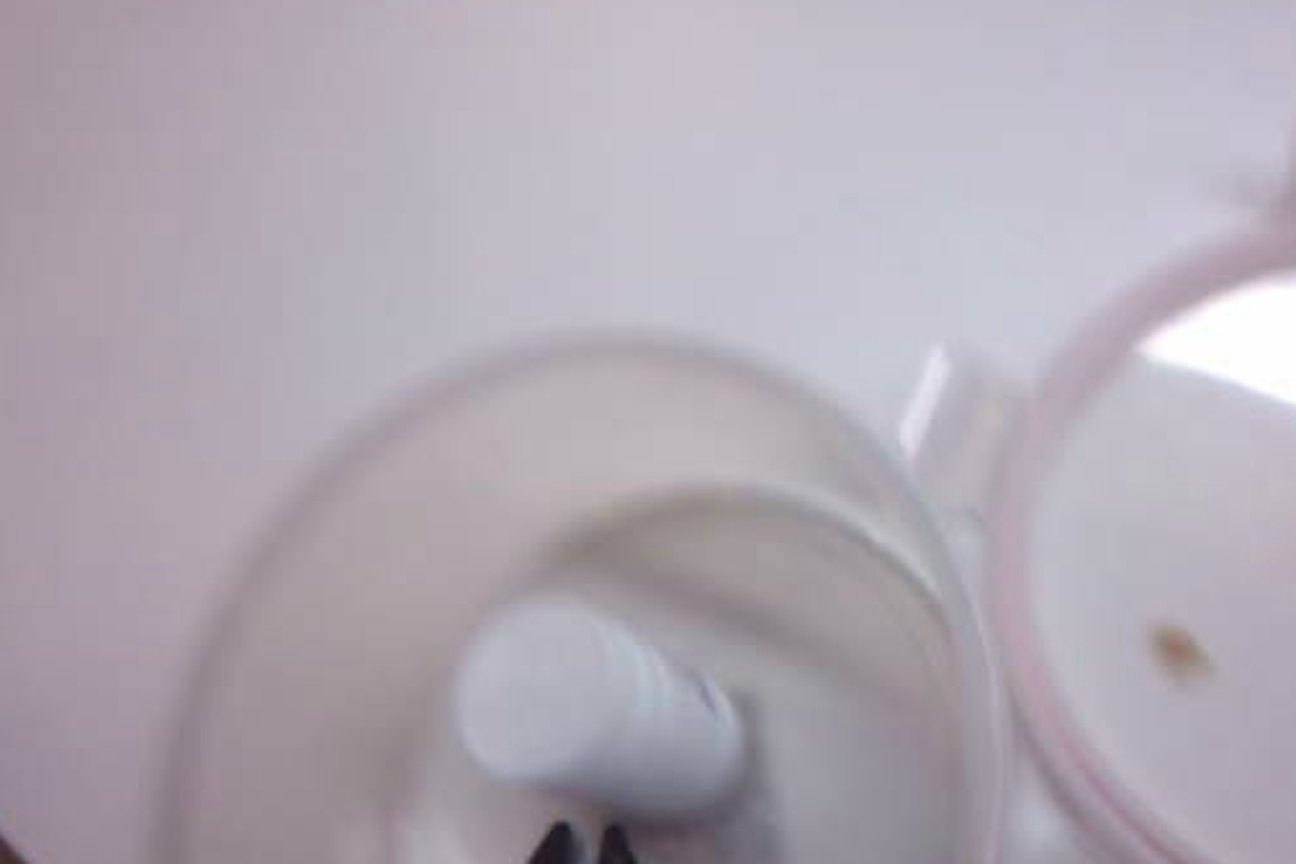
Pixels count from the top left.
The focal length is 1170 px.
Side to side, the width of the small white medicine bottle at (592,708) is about 3.2 cm.
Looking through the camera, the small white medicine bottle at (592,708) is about 19.9 cm away.
